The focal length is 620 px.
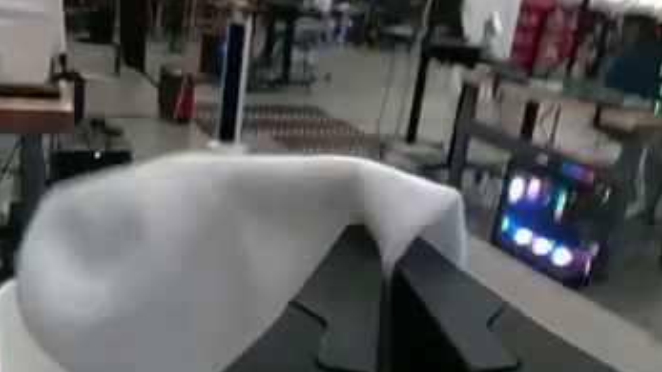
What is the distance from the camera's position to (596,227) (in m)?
2.848

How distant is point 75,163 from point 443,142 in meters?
2.513

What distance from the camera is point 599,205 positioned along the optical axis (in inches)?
111.40

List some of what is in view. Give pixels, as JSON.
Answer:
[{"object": "white garment", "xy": [281, 243]}]

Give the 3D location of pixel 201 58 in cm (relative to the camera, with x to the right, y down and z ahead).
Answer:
(-102.6, -101.4, 486.2)

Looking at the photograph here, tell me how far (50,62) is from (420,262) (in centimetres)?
199.4

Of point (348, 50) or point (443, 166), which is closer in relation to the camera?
point (443, 166)

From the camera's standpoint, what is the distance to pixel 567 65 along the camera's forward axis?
3.574 m

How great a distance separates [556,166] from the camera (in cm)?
299.4

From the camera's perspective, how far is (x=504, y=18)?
385.2cm

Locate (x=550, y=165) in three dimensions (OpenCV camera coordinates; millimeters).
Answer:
(1058, -104, 3016)

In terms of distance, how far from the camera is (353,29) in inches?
195.67

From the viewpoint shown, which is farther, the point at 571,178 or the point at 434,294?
the point at 571,178

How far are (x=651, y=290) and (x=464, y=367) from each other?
326.7 centimetres

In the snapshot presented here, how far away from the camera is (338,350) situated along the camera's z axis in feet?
0.214

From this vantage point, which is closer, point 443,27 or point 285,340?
point 285,340

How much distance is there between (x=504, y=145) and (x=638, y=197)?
70.0 centimetres

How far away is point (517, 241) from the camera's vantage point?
3106 millimetres
